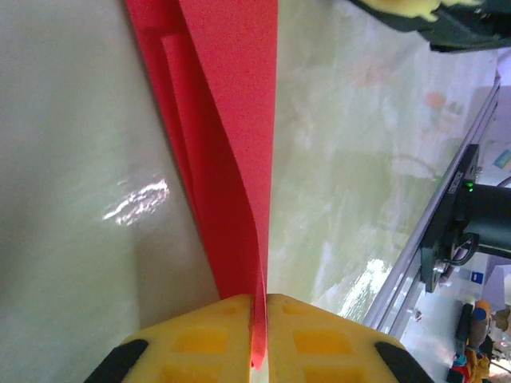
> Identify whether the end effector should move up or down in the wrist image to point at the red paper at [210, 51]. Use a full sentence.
In the camera picture, the vertical way to aim at the red paper is up.
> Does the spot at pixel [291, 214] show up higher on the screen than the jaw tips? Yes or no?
Yes.
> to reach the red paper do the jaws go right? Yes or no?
no
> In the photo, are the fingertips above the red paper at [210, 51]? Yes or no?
No.
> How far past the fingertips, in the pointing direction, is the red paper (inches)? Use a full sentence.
Looking down the gripper's axis, the fingertips are behind the red paper by 0.3 in.
